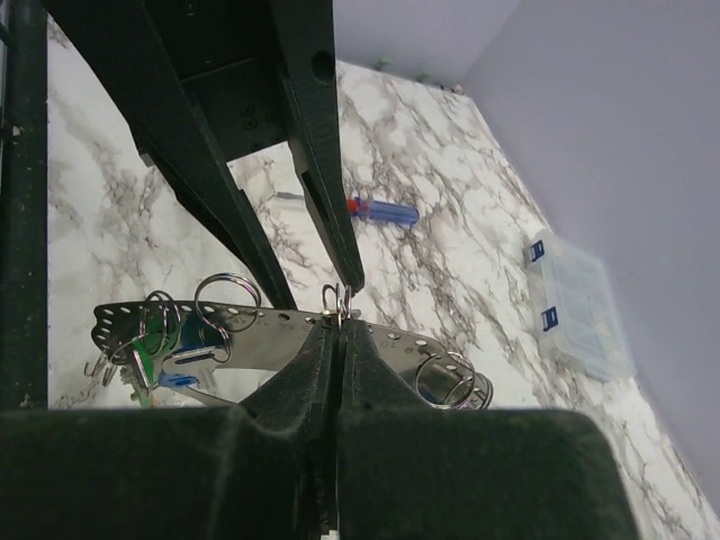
> Less than 200 centimeters from the camera: is that where point x=385, y=37 is?
A. Yes
B. No
A. Yes
> Report the depth value at point x=377, y=178.
A. 60 centimeters
B. 13 centimeters
C. 131 centimeters
D. 28 centimeters
A. 60 centimeters
> Which one is farther, camera-wise: point x=515, y=137 or point x=379, y=334?
A. point x=515, y=137
B. point x=379, y=334
A. point x=515, y=137
> Could you estimate how far point x=610, y=47 is from the camera?
A. 197 centimeters
B. 67 centimeters
C. 39 centimeters
D. 115 centimeters
B. 67 centimeters
> I'd like the distance from the camera to point x=462, y=275.
A. 153 centimeters
B. 94 centimeters
C. 58 centimeters
D. 36 centimeters
C. 58 centimeters
